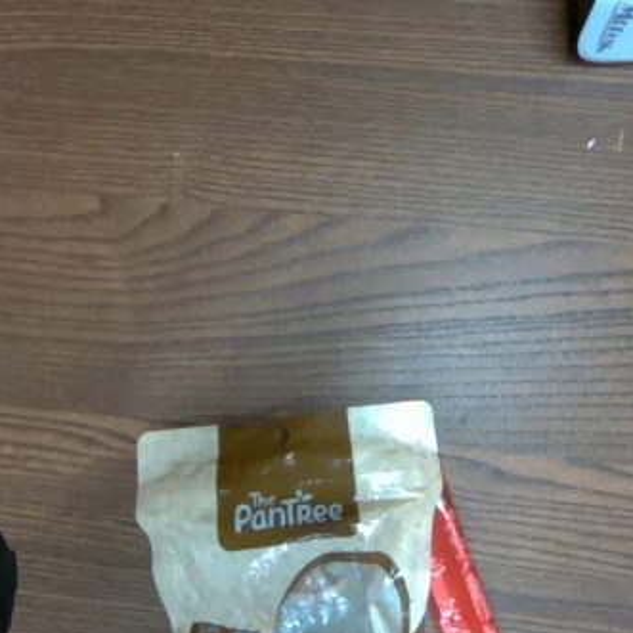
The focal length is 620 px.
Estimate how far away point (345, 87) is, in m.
0.355
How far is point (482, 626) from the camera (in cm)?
31.4
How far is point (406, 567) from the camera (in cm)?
31.7
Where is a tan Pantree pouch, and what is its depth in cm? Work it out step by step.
Position in the image: (287, 500)
Edges: (152, 545), (429, 545)
Size in pixels = 429 - 152 = 277 px
Real size ~ 14.2 cm
Distance = focal length * real size / size in pixels = 620 * 14.2 / 277 = 31.8 cm
